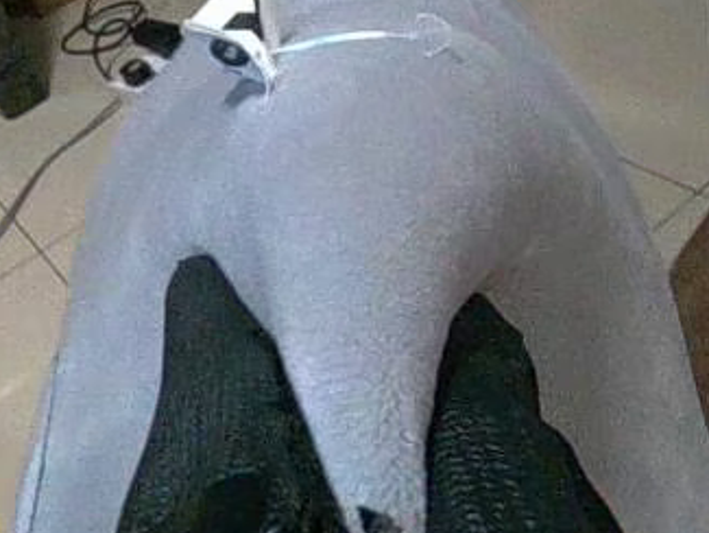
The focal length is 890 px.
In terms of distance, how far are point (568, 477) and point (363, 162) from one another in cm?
3.0

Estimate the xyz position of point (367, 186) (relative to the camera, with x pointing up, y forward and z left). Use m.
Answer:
(0.007, 0.074, -0.001)

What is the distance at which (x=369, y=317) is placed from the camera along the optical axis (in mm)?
67

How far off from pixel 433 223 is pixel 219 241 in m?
0.020

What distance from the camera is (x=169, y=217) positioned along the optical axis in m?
0.103

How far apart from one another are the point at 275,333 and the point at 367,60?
0.034m

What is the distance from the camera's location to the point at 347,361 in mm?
65

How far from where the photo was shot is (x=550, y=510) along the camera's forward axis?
6.2 cm

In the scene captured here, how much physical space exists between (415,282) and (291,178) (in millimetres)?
15

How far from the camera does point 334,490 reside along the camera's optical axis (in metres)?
0.061

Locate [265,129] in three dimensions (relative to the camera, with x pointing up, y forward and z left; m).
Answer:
(0.013, 0.085, 0.009)

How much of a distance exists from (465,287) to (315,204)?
1.4 centimetres

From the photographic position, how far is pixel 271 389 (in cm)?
6.4

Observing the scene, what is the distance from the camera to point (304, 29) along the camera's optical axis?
10.3 centimetres

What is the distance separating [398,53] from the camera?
0.302 feet

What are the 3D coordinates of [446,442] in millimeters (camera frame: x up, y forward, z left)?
(-12, 65, -6)

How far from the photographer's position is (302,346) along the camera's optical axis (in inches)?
2.60

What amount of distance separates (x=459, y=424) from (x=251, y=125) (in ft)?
0.124
